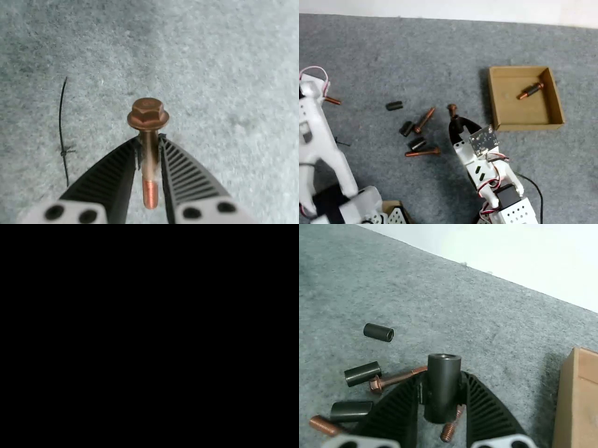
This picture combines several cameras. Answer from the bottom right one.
Report the depth value at the upright black sleeve @ (443, 364). Tell me briefly.
From the lens, the upright black sleeve @ (443, 364) is about 11.8cm away.
Identify the one closer to the camera: pixel (461, 433) or pixel (446, 392). Tell me briefly.
For pixel (461, 433) versus pixel (446, 392), closer to the camera is pixel (446, 392).
For this image, determine the depth of pixel (421, 310). Tell me briefly.
Pixel (421, 310) appears at a camera distance of 32.3cm.
Which lies at the greater depth: pixel (467, 324) or pixel (539, 308)? Tell me briefly.
From the camera's viewpoint, the farther of pixel (467, 324) and pixel (539, 308) is pixel (539, 308).
Which is nearer to the camera, would you say: pixel (361, 434) or pixel (405, 329)? Tell me briefly.
In the comparison between pixel (361, 434) and pixel (405, 329), the closer to the camera is pixel (361, 434).
What is the true 3D distance from pixel (446, 392) to pixel (405, 329)? Tell me briefly.
The 3D distance between pixel (446, 392) and pixel (405, 329) comes to 18.6cm.
What distance is there between the upright black sleeve @ (443, 364) and pixel (421, 310)? Tell me briefly.
The direct distance between the upright black sleeve @ (443, 364) and pixel (421, 310) works out to 21.8cm.
